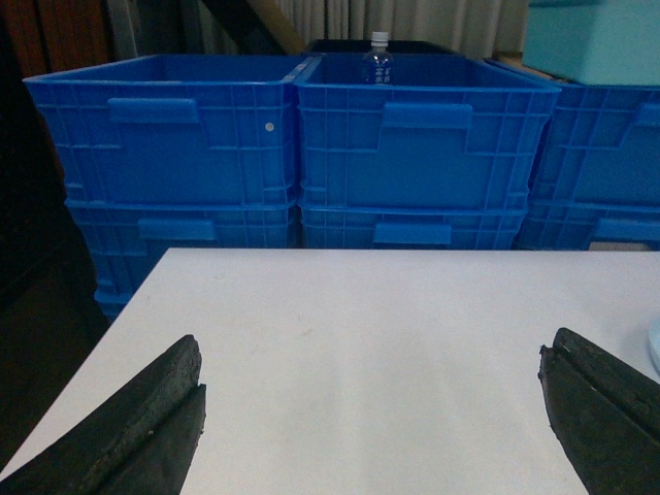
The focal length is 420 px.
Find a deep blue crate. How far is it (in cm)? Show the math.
Location: (196, 129)
Endpoints: (49, 127), (296, 131)
Size in the image = √((296 − 49)² + (131 − 127)²) = 247 px
Real size ≈ 30.1 cm
Distance = focal length × real size ÷ size in the image = 420 × 30.1 ÷ 247 = 51.2 cm
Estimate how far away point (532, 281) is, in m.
0.513
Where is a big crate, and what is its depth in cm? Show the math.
Location: (440, 138)
Endpoints: (302, 130), (540, 133)
Size in the image = √((540 − 302)² + (133 − 130)²) = 238 px
Real size ≈ 29.5 cm
Distance = focal length × real size ÷ size in the image = 420 × 29.5 ÷ 238 = 52.1 cm
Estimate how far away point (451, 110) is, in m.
0.484
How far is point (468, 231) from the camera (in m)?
0.579
